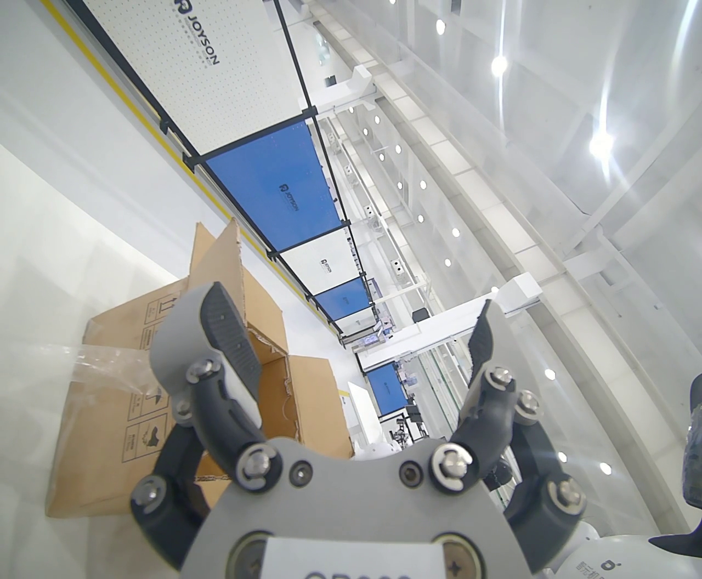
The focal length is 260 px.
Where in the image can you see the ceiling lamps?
(601,144)

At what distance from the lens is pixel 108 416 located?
275 mm

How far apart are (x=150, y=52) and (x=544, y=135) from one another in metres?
6.959

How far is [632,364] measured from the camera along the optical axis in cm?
570.4

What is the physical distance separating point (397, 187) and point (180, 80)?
9.119 m

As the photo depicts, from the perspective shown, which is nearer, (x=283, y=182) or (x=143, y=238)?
(x=143, y=238)

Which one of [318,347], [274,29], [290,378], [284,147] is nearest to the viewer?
[290,378]

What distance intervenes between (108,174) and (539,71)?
7.082 metres

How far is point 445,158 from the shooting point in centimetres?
810.6

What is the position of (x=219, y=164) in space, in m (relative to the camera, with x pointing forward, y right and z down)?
(2.288, -1.237, -1.123)

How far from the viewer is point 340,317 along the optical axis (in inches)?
234.81

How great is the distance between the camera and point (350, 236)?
3734 millimetres

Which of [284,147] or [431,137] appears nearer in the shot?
[284,147]

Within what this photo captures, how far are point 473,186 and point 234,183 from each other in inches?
285.92

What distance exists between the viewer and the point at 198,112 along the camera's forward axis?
6.245 feet

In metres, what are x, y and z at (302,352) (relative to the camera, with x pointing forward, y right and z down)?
(3.408, -0.717, 0.826)

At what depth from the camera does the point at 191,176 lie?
7.026ft

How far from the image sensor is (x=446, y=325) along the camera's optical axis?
7379 mm
